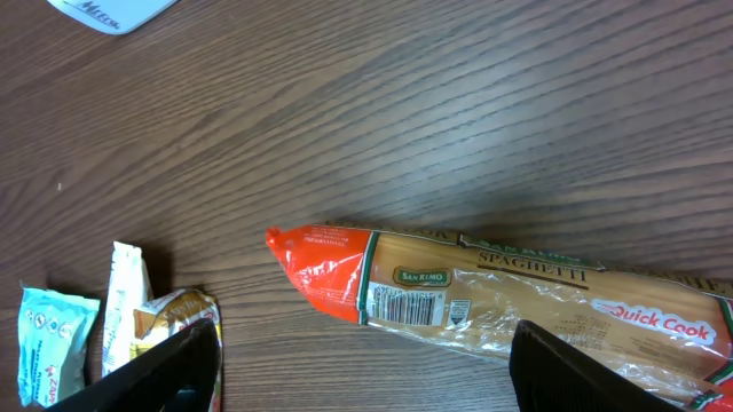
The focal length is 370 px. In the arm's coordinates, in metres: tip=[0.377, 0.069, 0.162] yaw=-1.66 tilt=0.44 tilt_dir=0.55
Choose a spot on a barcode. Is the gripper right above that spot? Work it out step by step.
Barcode: pixel (410, 308)
Going straight down, the gripper lands at: (421, 249)
Offset right in the image ≈ -0.005 m
Offset up in the image ≈ -0.033 m
Image right, in the arm's axes = (cos(yaw), sin(yaw)) = (cos(-1.66), sin(-1.66)) = (-0.089, -0.996)
Image up, in the arm's axes = (-sin(yaw), cos(yaw)) = (0.996, -0.089)
Move = offset right · image right + offset up · image up = -0.005 · (-0.089, -0.996) + (-0.033) · (0.996, -0.089) = (-0.032, 0.008) m
New position = tip + move = (0.377, 0.069) + (-0.032, 0.008) = (0.345, 0.077) m
Distance to move = √((-0.032)² + 0.008²) = 0.033 m
Lined up (within 0.02 m)? 0.033 ≥ 0.02, so no
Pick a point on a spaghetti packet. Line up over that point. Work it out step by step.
Spaghetti packet: pixel (439, 286)
Going straight down, the gripper lands at: (421, 249)
Offset right in the image ≈ 0.011 m
Offset up in the image ≈ -0.019 m
Image right, in the arm's axes = (cos(yaw), sin(yaw)) = (cos(-1.66), sin(-1.66)) = (-0.089, -0.996)
Image up, in the arm's axes = (-sin(yaw), cos(yaw)) = (0.996, -0.089)
Move = offset right · image right + offset up · image up = 0.011 · (-0.089, -0.996) + (-0.019) · (0.996, -0.089) = (-0.020, -0.009) m
New position = tip + move = (0.377, 0.069) + (-0.020, -0.009) = (0.357, 0.060) m
Distance to move = √((-0.020)² + (-0.009)²) = 0.022 m
Lined up before the move (within 0.02 m)? 0.022 ≥ 0.02, so no
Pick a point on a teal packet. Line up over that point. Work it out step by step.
Teal packet: pixel (57, 315)
Going straight down, the gripper lands at: (421, 249)
Offset right in the image ≈ -0.332 m
Offset up in the image ≈ -0.086 m
Image right, in the arm's axes = (cos(yaw), sin(yaw)) = (cos(-1.66), sin(-1.66)) = (-0.089, -0.996)
Image up, in the arm's axes = (-sin(yaw), cos(yaw)) = (0.996, -0.089)
Move = offset right · image right + offset up · image up = -0.332 · (-0.089, -0.996) + (-0.086) · (0.996, -0.089) = (-0.056, 0.338) m
New position = tip + move = (0.377, 0.069) + (-0.056, 0.338) = (0.321, 0.407) m
Distance to move = √((-0.056)² + 0.338²) = 0.343 m
Lined up before the move (within 0.02 m)? 0.343 ≥ 0.02, so no
